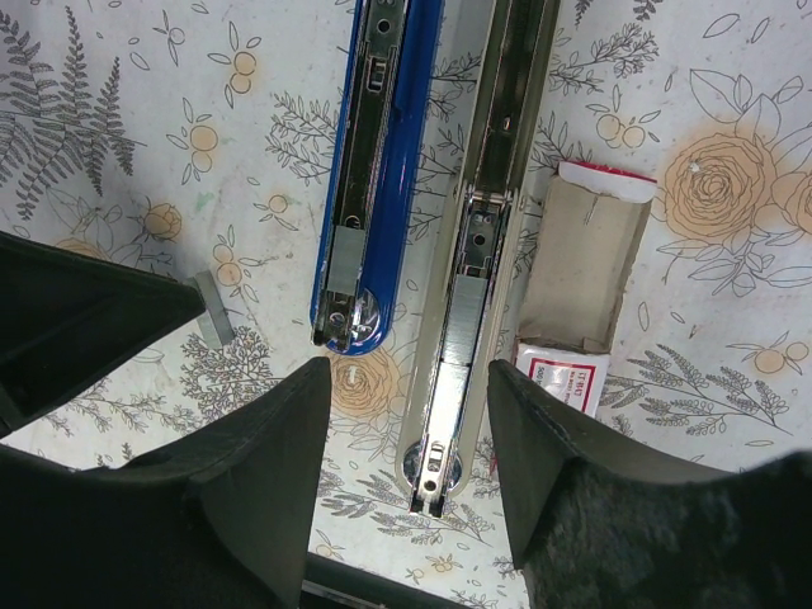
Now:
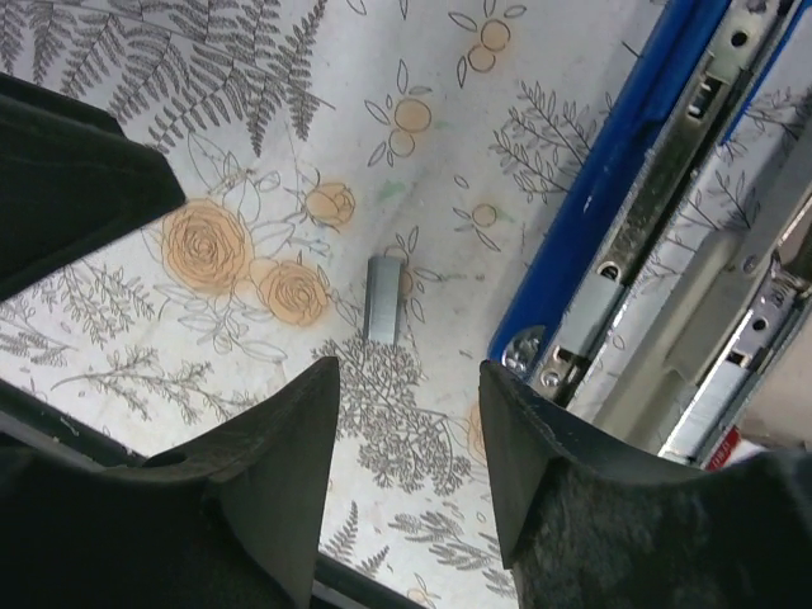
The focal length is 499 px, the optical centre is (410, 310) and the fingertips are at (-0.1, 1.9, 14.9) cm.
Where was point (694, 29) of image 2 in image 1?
[359, 25]
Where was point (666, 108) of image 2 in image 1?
[353, 87]
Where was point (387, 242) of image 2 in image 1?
[213, 243]
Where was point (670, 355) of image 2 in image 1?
[443, 286]
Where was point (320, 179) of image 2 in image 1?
[150, 203]
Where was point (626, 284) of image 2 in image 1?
[365, 230]
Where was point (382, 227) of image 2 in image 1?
[206, 231]
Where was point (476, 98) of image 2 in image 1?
[245, 114]
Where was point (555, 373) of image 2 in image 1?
[339, 315]
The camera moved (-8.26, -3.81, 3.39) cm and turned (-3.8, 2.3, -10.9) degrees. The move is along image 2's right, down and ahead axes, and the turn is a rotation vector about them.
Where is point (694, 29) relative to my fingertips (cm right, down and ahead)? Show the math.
Match in image 1: (359, 25)
Lens distortion: small
With the camera's turn undone = (359, 25) rotated by (3.8, -2.3, 10.9) degrees = (397, -28)
Disparity in x = 397 - 694 = -297 px
Pixels from centre = 397 - 410 = -13 px
Depth = (focal length × move right - pixels from centre × move ahead) / disparity = (499 × (-8.26) - (-13) × 3.39) / (-297) = (-4121.74 - (-44.07)) / (-297) = -4077.67 / (-297) = 13.7 cm
Right of the camera = (x - centre x) × depth / focal length = (694 - 410) × 13.7 / 499 = 7.8 cm
Down from the camera = (y - centre y) × depth / focal length = (29 - 310) × 13.7 / 499 = -7.7 cm
Offset = (right, down, depth) - fingertips = (7.8, -7.7, 13.7) - (-0.1, 1.9, 14.9) = (7.9, -9.6, -1.2) cm
Is that point where the fingertips would close? no
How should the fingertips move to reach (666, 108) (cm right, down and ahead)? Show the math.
Match in image 1: (353, 87)
Lens distortion: small
With the camera's turn undone = (353, 87) rotated by (3.8, -2.3, 10.9) degrees = (379, 36)
Disparity in x = 379 - 666 = -287 px
Pixels from centre = 379 - 410 = -31 px
Depth = (focal length × move right - pixels from centre × move ahead) / disparity = (499 × (-8.26) - (-31) × 3.39) / (-287) = (-4121.74 - (-105.09)) / (-287) = -4016.65 / (-287) = 14.0 cm
Right of the camera = (x - centre x) × depth / focal length = (666 - 410) × 14.0 / 499 = 7.2 cm
Down from the camera = (y - centre y) × depth / focal length = (108 - 310) × 14.0 / 499 = -5.7 cm
Offset = (right, down, depth) - fingertips = (7.2, -5.7, 14.0) - (-0.1, 1.9, 14.9) = (7.3, -7.6, -0.9) cm
Is that point where the fingertips would close? no
